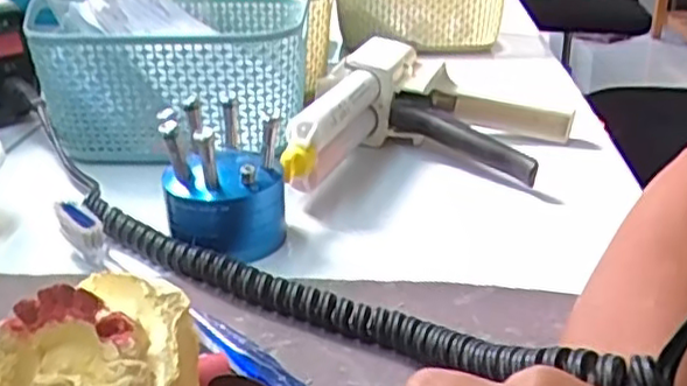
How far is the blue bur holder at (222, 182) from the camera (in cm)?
36.7
